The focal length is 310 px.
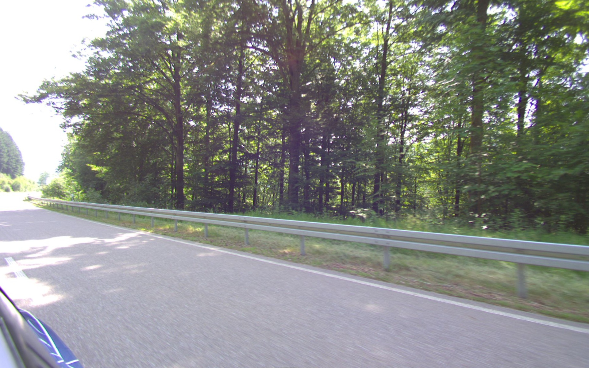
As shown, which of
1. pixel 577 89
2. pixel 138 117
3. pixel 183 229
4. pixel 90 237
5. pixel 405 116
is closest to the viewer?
pixel 577 89

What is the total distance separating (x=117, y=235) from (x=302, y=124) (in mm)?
12115

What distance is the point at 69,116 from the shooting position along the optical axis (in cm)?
2930

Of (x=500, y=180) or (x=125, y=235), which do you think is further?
(x=125, y=235)

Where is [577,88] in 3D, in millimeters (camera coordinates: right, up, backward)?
(8111, 2598, -8629)

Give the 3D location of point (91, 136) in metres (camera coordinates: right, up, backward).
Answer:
(-21.05, 4.82, -32.41)

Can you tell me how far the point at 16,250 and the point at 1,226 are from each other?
8.10m

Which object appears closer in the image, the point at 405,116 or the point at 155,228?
the point at 155,228

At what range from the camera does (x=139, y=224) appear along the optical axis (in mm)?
13858

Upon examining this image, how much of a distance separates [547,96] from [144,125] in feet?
128

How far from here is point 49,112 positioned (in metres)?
26.6

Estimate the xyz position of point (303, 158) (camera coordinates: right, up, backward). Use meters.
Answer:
(0.88, 1.56, -20.14)

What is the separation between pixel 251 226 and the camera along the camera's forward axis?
7.96 meters

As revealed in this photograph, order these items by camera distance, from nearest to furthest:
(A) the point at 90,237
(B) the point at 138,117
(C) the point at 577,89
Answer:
(C) the point at 577,89 → (A) the point at 90,237 → (B) the point at 138,117

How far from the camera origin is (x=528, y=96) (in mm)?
9154

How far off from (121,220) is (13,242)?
7.38 m

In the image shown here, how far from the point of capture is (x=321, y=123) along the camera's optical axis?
18915mm

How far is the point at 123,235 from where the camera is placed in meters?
10.3

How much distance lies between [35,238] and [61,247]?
273 cm

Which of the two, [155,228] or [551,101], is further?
[155,228]

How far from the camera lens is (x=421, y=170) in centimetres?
1135

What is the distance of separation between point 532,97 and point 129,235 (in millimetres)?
13456

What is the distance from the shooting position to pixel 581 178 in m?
7.45
